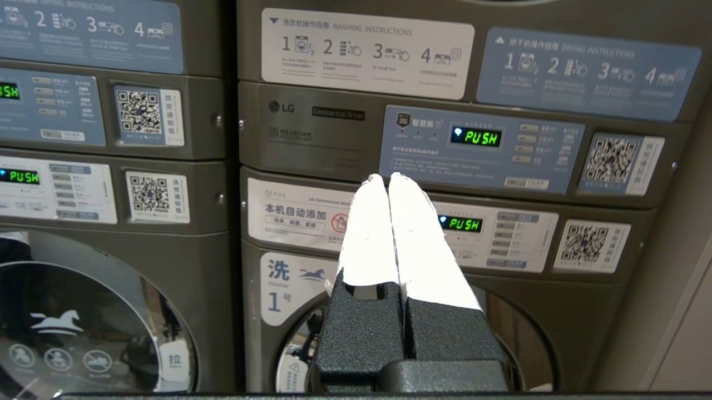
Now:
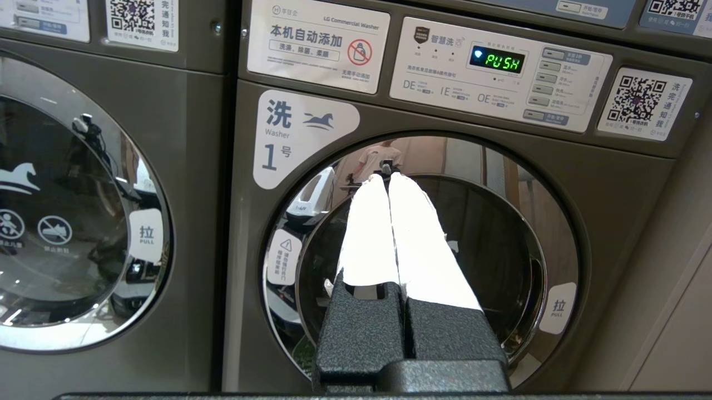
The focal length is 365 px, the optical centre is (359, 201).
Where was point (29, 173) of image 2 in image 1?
[73, 318]
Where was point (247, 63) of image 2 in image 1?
[248, 231]
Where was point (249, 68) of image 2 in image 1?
[250, 234]
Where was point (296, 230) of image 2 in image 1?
[302, 356]
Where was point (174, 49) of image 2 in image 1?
[187, 221]
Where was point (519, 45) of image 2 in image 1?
[476, 212]
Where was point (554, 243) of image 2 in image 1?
[528, 353]
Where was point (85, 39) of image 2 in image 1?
[114, 221]
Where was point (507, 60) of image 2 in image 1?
[468, 222]
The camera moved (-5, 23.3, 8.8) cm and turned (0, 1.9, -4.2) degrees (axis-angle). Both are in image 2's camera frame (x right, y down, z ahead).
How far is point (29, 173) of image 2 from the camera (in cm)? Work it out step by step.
In image 1: (73, 318)
Lens distortion: small
With the camera's turn undone = (73, 318) rotated by (0, -1.9, 4.2) degrees = (45, 299)
Disparity in y = 299 − 173 = 126 px
Pixels from centre = 299 − 201 = 98 px
Depth = (focal length × move down − pixels from centre × move ahead) ÷ disparity = (365 × 23.3 − 98 × 8.8) ÷ 126 = (8504.5 − 862.4) ÷ 126 = 7642.1 ÷ 126 = 60.7 cm
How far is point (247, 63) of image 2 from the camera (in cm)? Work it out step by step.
In image 1: (248, 231)
Lens distortion: small
With the camera's turn undone = (248, 231) rotated by (0, -1.9, 4.2) degrees = (233, 223)
Disparity in y = 223 − 63 = 160 px
Pixels from centre = 223 − 201 = 22 px
Depth = (focal length × move down − pixels from centre × move ahead) ÷ disparity = (365 × 23.3 − 22 × 8.8) ÷ 160 = (8504.5 − 193.6) ÷ 160 = 8310.9 ÷ 160 = 51.9 cm
